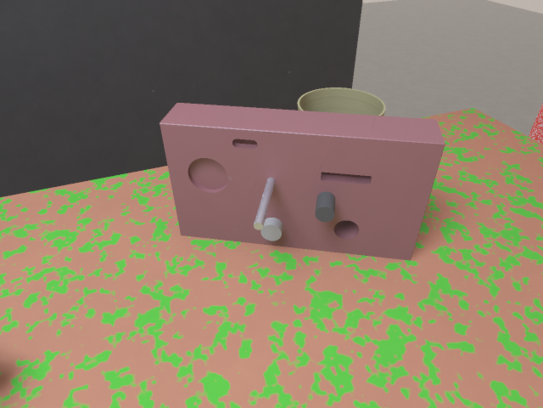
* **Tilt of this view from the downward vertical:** 53 deg
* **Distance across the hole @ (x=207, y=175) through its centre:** 31 millimeters
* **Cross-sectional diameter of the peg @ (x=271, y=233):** 17 millimeters
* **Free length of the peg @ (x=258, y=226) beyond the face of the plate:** 52 millimeters
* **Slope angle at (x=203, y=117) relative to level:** 0 deg
